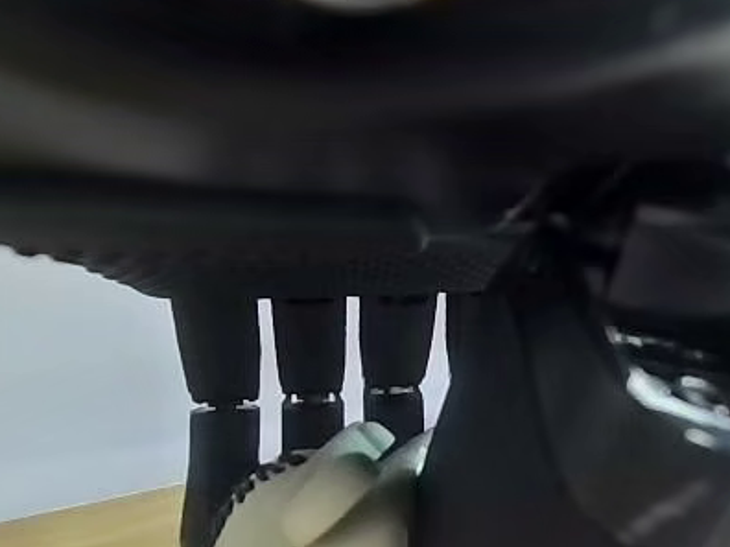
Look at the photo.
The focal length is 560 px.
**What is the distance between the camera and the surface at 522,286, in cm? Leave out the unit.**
6.3

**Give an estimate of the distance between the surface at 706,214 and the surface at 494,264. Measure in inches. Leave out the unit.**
0.9

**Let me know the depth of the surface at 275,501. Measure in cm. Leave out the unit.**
9.5

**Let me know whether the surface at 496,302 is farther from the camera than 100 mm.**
No.

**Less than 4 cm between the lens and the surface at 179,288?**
No.

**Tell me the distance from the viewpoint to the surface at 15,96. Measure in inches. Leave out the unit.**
2.0

